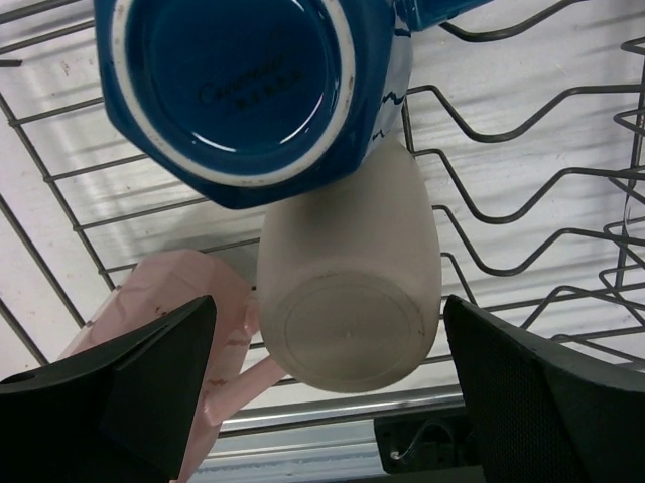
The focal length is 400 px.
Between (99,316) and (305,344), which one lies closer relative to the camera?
(305,344)

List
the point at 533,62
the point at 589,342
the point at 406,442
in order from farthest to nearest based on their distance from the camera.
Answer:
the point at 406,442 > the point at 589,342 > the point at 533,62

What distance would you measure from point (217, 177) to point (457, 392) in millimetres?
288

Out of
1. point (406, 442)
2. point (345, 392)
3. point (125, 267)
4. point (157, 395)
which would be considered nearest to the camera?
point (157, 395)

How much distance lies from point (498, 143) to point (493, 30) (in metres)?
0.056

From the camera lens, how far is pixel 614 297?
261 millimetres

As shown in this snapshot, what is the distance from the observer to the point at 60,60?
0.199m

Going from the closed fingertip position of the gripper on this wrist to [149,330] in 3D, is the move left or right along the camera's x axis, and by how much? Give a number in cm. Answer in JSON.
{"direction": "left", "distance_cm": 4.6}

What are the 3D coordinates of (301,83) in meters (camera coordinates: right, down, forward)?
(-0.005, -0.031, 0.075)

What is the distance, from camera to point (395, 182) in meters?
0.138

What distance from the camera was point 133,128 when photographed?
82 millimetres

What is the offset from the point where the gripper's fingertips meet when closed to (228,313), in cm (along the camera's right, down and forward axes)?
(-5.1, 1.6, 5.3)

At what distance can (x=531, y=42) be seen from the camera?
0.190 meters

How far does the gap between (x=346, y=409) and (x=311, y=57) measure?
296 mm

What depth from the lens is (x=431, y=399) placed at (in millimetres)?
316

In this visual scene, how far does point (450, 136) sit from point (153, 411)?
0.188 meters

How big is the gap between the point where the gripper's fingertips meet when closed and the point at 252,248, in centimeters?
11.1

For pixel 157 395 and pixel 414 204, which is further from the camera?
pixel 414 204

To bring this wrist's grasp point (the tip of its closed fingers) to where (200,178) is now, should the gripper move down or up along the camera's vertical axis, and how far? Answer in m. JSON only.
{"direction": "up", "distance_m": 0.033}

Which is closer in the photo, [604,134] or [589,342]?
[604,134]

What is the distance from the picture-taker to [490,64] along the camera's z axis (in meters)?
0.195

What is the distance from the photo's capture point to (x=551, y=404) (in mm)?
75

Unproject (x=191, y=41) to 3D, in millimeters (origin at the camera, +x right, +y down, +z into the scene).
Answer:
(-25, -38, 72)

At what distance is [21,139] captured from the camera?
0.217m

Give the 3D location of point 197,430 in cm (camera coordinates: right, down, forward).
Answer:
(-5.3, 7.3, 15.6)

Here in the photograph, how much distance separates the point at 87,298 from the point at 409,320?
0.248 metres

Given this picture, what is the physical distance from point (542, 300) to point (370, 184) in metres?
0.196
